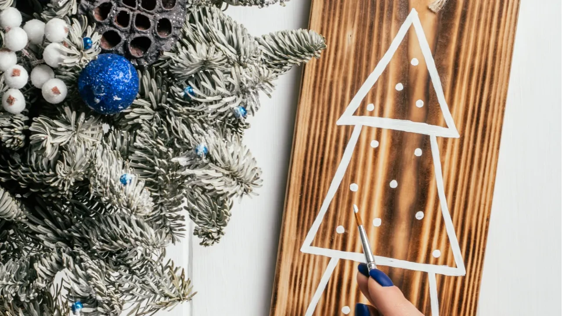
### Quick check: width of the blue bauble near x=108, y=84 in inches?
1

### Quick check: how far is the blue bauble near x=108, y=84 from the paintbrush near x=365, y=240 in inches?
7

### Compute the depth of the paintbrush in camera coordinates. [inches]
14

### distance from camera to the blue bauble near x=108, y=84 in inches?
10

